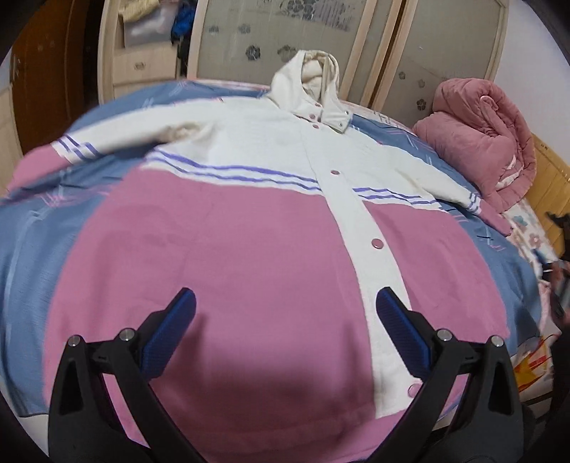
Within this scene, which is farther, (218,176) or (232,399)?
(218,176)

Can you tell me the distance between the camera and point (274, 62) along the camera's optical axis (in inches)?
32.81

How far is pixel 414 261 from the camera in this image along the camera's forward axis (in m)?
0.20

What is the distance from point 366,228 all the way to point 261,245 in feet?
0.39

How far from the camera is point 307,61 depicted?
52.7 cm

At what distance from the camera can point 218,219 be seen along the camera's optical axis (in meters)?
0.19

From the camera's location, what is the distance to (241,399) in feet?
0.30

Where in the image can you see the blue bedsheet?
[32, 232]

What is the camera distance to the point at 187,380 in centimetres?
9.1

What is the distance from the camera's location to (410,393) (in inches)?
4.21

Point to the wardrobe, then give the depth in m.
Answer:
(356, 53), 0.788 m

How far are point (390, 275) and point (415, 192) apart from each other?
23.2cm

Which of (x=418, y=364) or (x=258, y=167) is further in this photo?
(x=258, y=167)

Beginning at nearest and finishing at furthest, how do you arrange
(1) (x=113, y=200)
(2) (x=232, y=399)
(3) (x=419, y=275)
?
(2) (x=232, y=399)
(1) (x=113, y=200)
(3) (x=419, y=275)

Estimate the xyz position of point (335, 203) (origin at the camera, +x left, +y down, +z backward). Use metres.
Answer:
(-0.060, -0.026, -0.255)

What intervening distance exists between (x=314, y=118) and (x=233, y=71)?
27.98 inches

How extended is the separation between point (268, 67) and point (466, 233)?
3.390 feet

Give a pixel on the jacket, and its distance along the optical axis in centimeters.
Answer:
(249, 232), 18.6 centimeters

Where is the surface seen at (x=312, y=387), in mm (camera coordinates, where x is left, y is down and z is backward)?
(-17, 97, -106)

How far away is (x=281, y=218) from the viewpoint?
21.1cm
